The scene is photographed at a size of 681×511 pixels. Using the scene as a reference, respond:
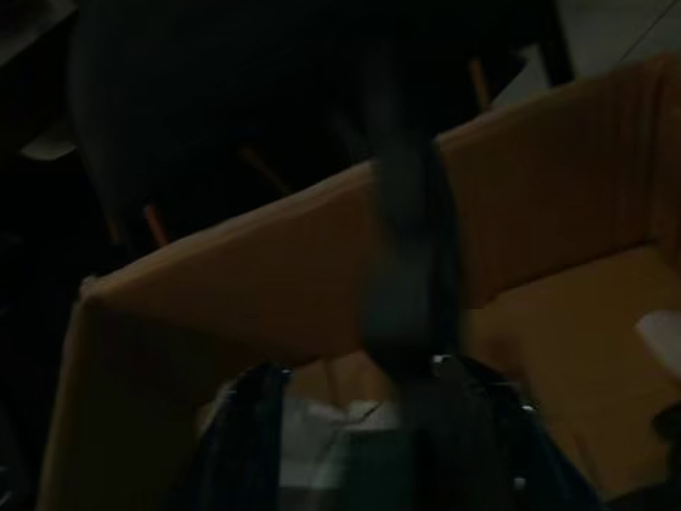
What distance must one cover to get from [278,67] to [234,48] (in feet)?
0.126

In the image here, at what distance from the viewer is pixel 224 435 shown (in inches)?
3.22

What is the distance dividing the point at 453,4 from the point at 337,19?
0.092 metres

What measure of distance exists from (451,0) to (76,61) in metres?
0.313

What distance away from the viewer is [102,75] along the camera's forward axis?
48.1 cm

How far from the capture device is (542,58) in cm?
49.4

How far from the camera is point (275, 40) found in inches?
18.90

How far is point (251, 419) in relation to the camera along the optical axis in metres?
0.086

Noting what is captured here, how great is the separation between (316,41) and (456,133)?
15.8 cm

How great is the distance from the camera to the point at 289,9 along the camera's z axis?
0.475m

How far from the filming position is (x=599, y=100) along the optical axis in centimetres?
36.6

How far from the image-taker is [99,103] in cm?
48.4

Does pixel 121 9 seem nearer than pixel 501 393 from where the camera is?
No

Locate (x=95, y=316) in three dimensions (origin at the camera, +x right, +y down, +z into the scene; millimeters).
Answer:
(-171, 43, 393)

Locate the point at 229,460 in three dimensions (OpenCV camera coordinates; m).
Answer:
(-0.015, 0.028, 0.077)

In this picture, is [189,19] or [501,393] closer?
[501,393]

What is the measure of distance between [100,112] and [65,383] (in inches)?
9.86

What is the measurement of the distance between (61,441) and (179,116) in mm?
286

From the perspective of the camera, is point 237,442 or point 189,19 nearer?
point 237,442

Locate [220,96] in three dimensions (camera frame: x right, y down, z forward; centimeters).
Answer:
(-10.1, -13.3, 48.9)

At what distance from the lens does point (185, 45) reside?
1.575 feet
